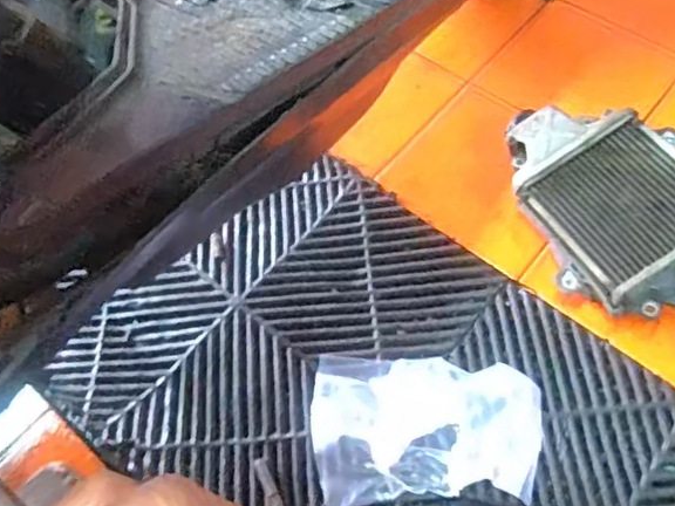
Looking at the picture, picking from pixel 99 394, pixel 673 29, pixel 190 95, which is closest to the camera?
pixel 190 95

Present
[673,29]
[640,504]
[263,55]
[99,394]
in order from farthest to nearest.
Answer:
[673,29] > [99,394] > [640,504] > [263,55]

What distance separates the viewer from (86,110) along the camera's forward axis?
25.4cm

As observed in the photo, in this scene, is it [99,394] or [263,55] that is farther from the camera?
[99,394]

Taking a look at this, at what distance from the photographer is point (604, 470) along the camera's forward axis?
0.60 meters

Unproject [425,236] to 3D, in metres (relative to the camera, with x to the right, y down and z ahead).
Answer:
(0.097, -0.019, 0.715)

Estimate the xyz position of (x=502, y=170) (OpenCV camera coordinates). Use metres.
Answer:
(0.186, -0.094, 0.732)

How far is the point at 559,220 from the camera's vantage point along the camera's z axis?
649 millimetres

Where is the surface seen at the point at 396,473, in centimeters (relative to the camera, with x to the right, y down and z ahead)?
(5.3, 19.5, 58.6)

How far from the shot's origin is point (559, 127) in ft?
2.23

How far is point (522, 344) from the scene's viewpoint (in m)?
0.66

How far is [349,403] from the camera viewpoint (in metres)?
0.64

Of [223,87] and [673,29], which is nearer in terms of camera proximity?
[223,87]

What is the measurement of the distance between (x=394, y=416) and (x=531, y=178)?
0.27 meters

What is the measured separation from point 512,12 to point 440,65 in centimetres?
14.0

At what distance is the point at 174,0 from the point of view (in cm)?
34.9

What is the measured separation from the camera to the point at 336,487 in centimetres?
59.6

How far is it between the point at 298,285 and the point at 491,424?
246 millimetres

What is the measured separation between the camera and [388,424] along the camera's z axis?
2.014ft

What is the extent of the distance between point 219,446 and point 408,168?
0.37 m

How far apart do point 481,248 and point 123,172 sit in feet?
1.68

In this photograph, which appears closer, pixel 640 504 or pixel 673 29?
pixel 640 504

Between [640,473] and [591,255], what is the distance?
0.655 feet
